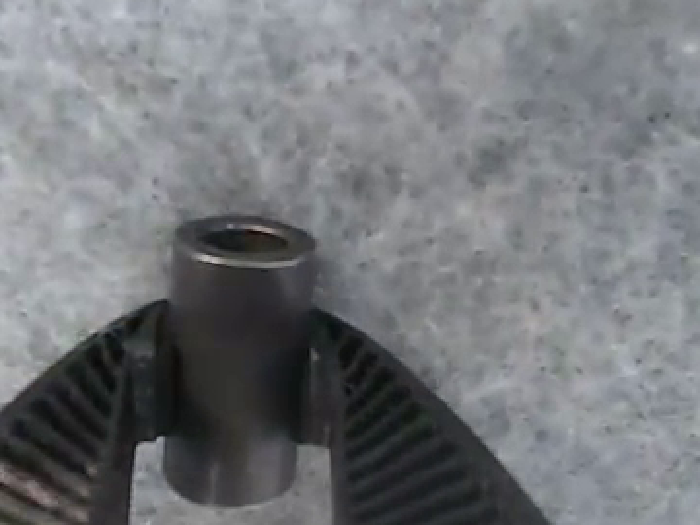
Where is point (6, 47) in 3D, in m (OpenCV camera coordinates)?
(-0.042, -0.027, 0.105)

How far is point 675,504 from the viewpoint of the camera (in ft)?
0.457

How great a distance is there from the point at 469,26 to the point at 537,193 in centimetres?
2.4

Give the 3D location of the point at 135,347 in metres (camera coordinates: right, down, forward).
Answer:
(-0.026, 0.010, 0.107)

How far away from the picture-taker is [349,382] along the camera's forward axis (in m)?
0.109

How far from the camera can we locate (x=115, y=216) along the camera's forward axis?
0.114 meters

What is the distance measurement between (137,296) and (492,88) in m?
0.055

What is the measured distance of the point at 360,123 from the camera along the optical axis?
11.3 centimetres

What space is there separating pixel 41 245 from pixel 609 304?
0.257ft

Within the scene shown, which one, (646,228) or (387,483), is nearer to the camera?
(387,483)

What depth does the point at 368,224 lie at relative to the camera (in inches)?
4.63

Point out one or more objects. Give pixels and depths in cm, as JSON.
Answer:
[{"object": "hollow cylindrical sleeve", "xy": [234, 378], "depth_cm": 10.8}]

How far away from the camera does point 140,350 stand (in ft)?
0.348

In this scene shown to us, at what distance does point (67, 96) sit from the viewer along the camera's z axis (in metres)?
0.108

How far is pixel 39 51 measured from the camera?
0.346 feet

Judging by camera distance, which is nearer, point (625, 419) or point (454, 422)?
point (454, 422)
